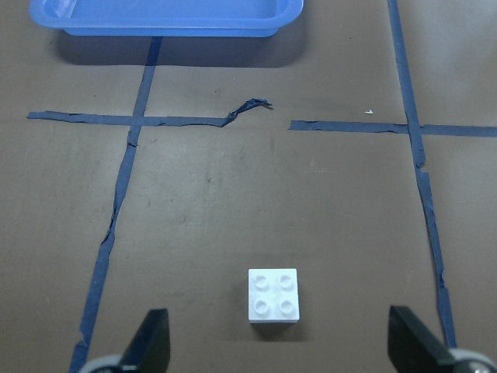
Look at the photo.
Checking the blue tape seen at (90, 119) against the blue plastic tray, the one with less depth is the blue tape.
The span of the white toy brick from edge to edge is 3.1 cm.
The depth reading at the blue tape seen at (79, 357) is 23.4 cm.
